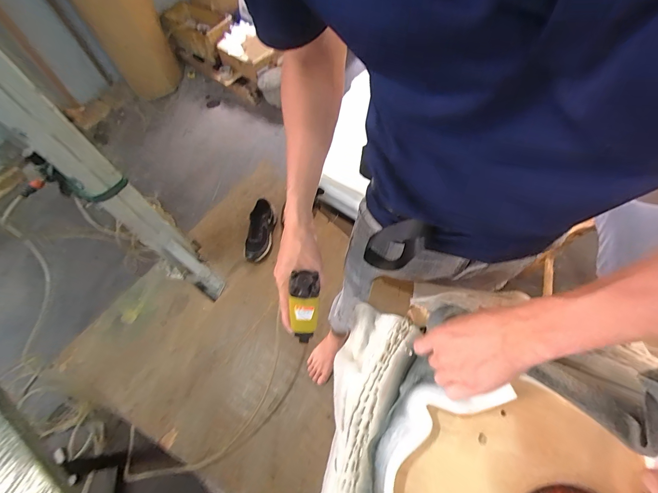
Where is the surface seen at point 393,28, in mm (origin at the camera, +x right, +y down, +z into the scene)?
(38, -128, 185)

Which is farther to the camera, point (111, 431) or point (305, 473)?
point (111, 431)

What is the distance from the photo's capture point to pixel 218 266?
135.4 cm

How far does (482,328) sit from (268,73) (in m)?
2.18

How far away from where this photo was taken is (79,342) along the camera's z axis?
4.138 ft

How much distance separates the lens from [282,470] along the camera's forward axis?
1023 millimetres

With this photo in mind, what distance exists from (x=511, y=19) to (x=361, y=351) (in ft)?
1.44

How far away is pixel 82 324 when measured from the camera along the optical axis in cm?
170.0

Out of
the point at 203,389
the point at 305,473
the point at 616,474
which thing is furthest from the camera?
the point at 203,389

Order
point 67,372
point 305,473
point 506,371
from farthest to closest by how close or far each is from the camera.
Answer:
1. point 67,372
2. point 305,473
3. point 506,371

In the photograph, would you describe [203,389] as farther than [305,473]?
Yes

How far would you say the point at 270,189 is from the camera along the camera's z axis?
60.55 inches

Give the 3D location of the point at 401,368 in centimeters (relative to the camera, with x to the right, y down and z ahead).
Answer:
(9.8, 16.7, 43.1)

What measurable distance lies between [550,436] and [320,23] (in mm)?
544

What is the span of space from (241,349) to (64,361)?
72.4 centimetres

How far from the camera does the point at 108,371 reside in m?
1.26

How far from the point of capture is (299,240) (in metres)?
0.46

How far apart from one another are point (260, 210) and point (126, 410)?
91.4cm

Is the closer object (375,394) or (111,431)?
(375,394)

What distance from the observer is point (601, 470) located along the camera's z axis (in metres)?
0.37

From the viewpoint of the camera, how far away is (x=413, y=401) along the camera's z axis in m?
0.38

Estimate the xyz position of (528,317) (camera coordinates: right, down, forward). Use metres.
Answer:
(0.186, 0.066, 0.293)

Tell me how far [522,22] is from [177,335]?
137.5cm
